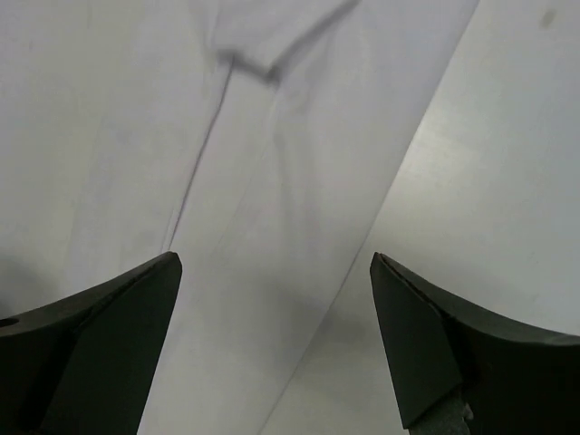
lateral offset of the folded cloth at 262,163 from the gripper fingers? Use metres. 0.016 metres left
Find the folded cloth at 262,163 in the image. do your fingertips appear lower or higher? lower
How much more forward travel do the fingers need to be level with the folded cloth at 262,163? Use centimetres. 12.2 centimetres
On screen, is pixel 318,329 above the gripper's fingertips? no
